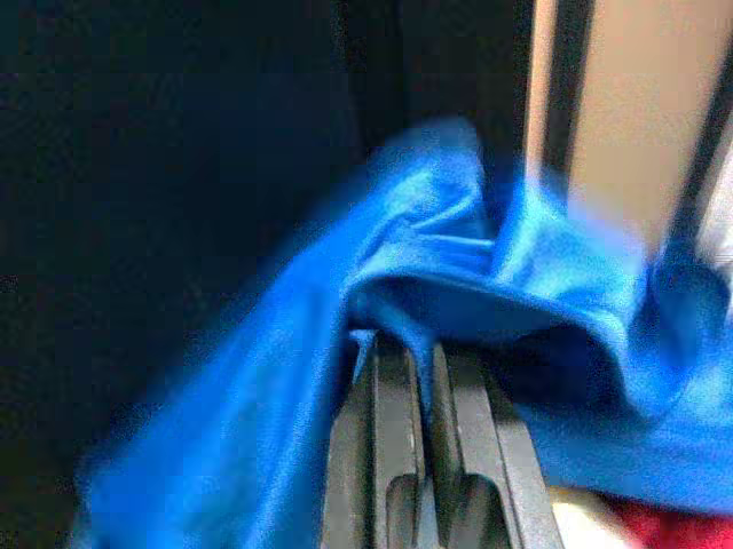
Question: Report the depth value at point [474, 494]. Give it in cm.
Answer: 6.5 cm

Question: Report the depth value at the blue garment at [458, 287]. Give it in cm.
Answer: 8.4 cm

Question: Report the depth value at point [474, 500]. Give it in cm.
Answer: 6.5 cm

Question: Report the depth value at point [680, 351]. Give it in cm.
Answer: 10.2 cm

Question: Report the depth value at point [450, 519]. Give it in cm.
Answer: 6.7 cm

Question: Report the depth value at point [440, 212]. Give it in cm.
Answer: 11.0 cm

